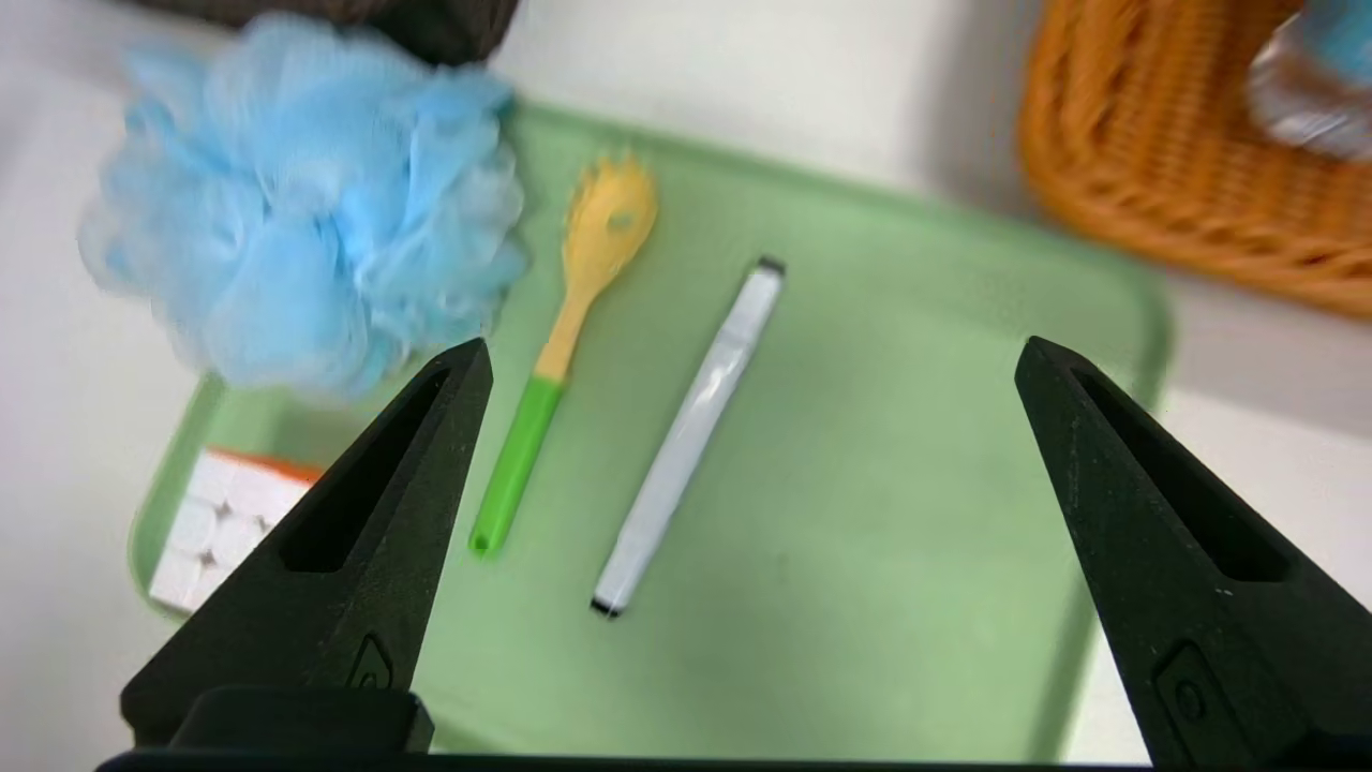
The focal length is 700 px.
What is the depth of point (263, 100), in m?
0.215
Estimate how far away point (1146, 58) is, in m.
0.288
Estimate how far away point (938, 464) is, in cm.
27.7
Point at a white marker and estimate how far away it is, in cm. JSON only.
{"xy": [735, 341], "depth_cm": 29.3}
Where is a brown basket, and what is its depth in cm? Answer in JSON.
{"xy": [1226, 232], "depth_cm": 19.8}
